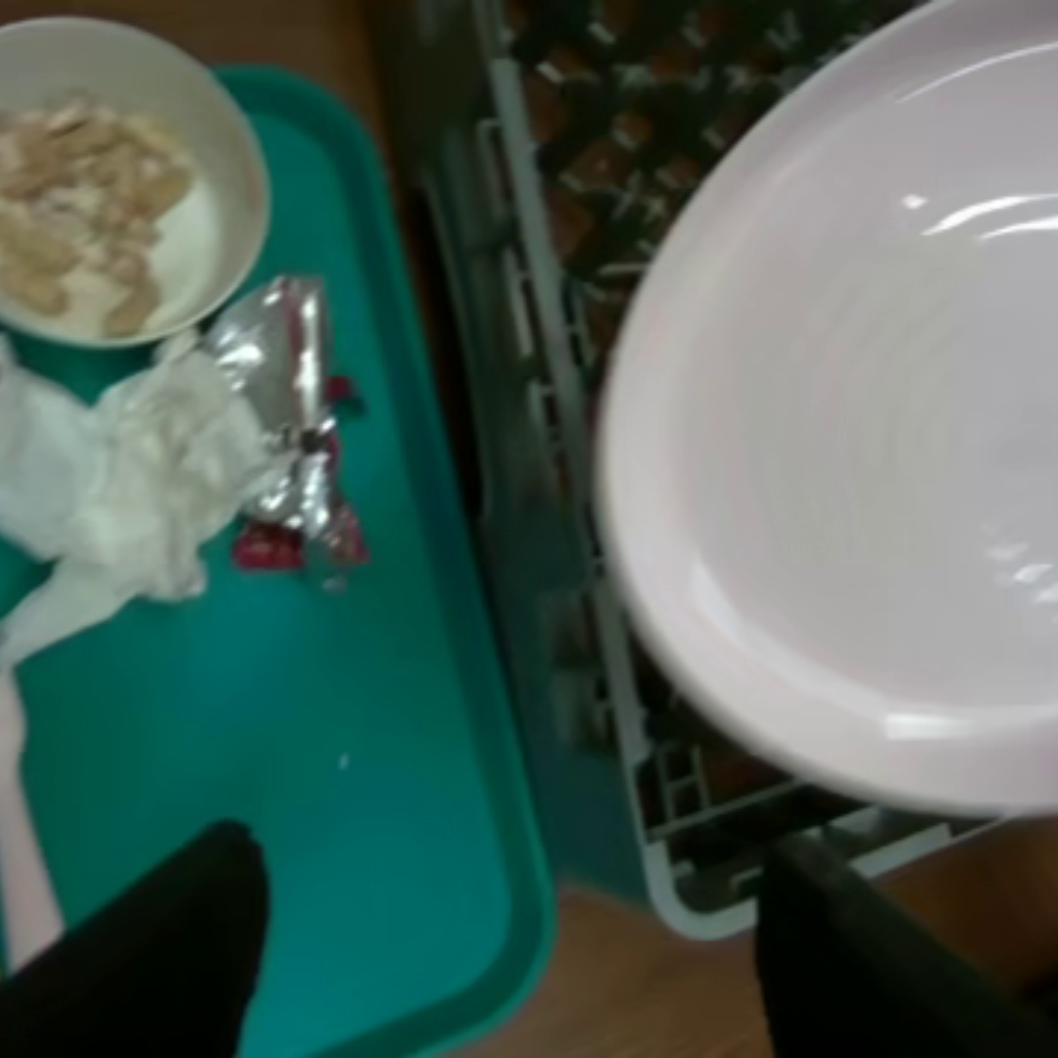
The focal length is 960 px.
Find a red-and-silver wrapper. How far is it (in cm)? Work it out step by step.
Location: (265, 339)
Endpoints: (266, 285), (305, 568)
Apparent span = sqrt((305 - 266)**2 + (568 - 285)**2) = 286 px
True span ~ 11.0 cm
Distance from the camera = focal length * true span / apparent span = 960 * 11.0 / 286 = 36.9 cm
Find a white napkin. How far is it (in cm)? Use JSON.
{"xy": [116, 480], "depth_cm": 34.6}
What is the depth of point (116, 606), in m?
0.354
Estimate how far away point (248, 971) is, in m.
0.092
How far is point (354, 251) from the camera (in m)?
0.417
